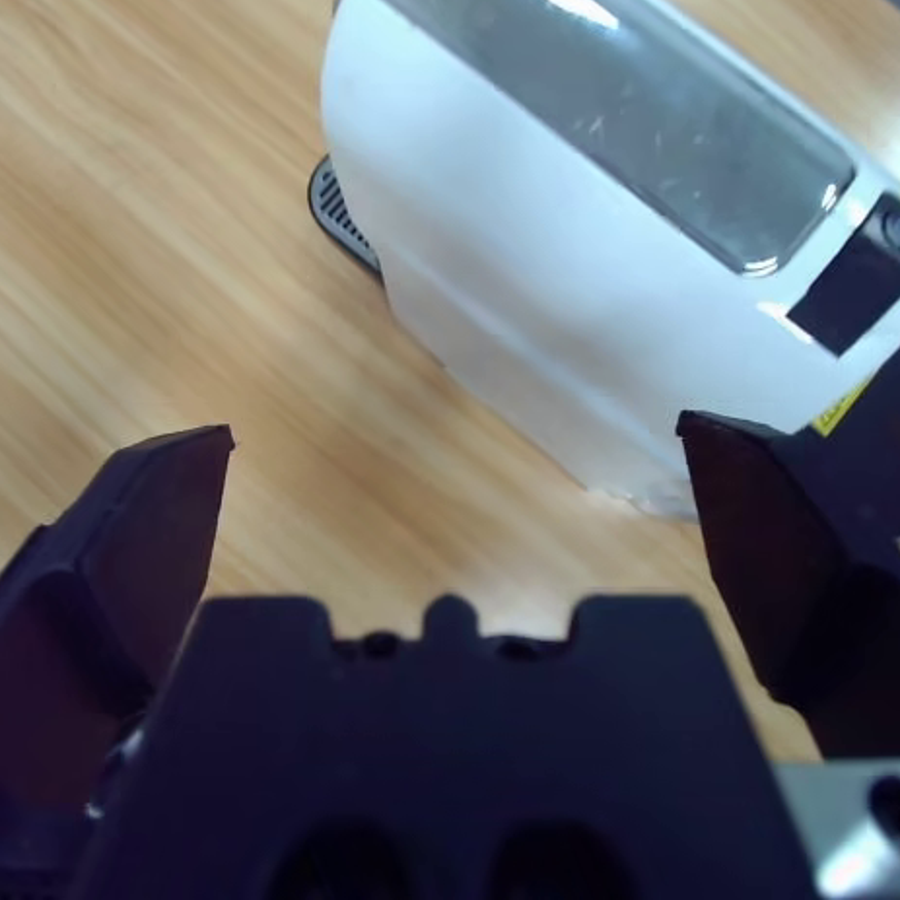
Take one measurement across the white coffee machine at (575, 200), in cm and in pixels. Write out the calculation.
Real size ~ 18.7 cm
Edge pixels: (337, 9), (831, 405)
Size in the image = sqrt((831 - 337)**2 + (405 - 9)**2) = 633 px
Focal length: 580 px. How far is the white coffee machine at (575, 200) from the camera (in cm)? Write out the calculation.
Depth = focal length * real size / size in the image = 580 * 18.7 / 633 = 17.1 cm
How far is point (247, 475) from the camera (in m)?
0.369
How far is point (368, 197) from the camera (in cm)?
22.9
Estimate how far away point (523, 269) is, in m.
0.194
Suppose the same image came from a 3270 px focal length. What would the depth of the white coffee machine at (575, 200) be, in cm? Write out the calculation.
Depth = focal length * real size / size in the image = 3270 * 18.7 / 633 = 96.6 cm
